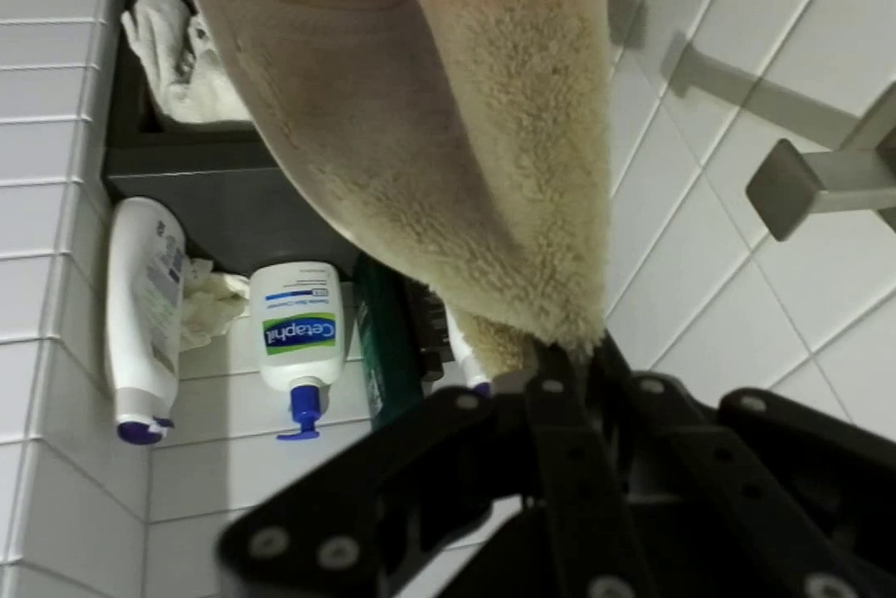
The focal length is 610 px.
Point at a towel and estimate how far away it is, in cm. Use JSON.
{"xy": [542, 190], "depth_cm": 13.4}
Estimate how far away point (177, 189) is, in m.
0.574
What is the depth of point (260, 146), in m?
0.587
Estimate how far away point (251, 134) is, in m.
0.591
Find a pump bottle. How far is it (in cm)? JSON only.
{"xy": [300, 325], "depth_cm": 67.1}
